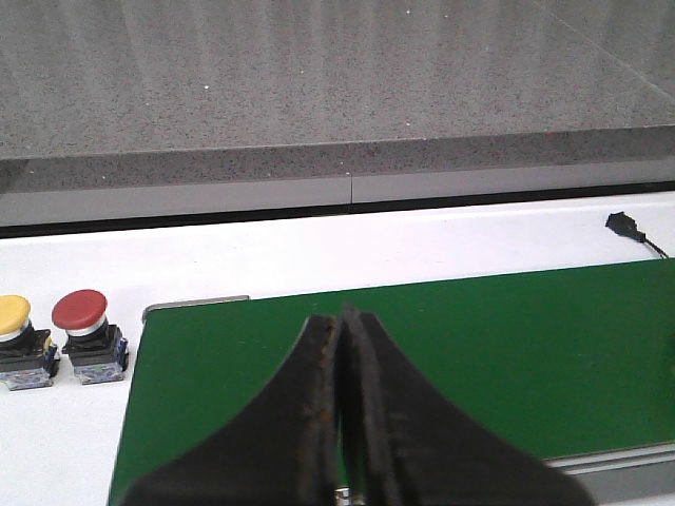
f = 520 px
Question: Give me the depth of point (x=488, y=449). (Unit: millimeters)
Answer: Roughly 65 millimeters from the viewpoint.

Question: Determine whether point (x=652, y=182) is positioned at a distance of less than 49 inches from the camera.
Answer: yes

